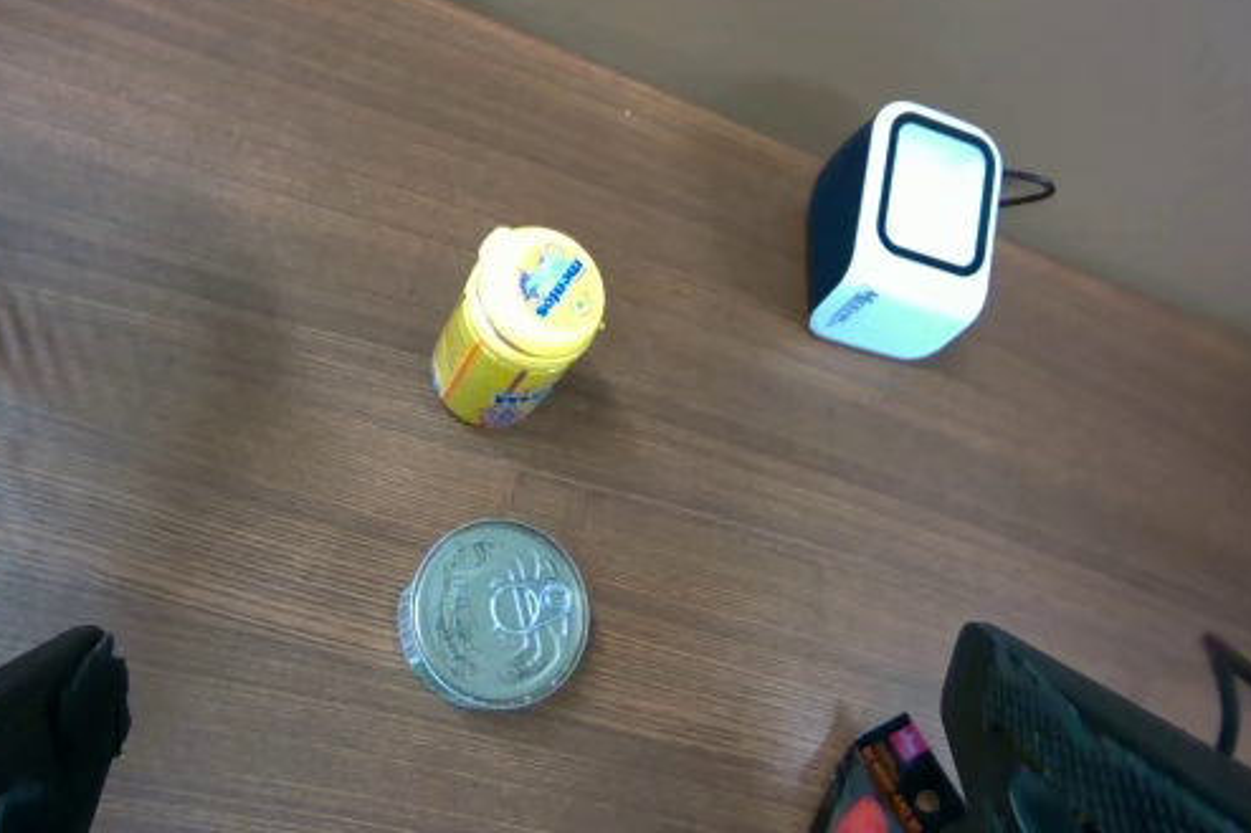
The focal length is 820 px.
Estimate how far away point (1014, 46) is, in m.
0.476
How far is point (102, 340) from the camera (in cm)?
35.9
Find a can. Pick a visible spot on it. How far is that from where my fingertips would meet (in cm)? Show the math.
Where the fingertips would meet: pixel (527, 669), depth ≈ 9.5 cm
Can: pixel (525, 322), depth ≈ 31.4 cm
Forward = object depth − fingertip depth = 31.4 − 9.5 = 21.9 cm
Right of the fingertips ≈ -0.3 cm
Down from the fingertips ≈ -5.5 cm
Distance = √(forward² + right² + down²) = √(21.9² + (-0.3)² + (-5.5)²) = 22.6 cm
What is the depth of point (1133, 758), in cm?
6.5
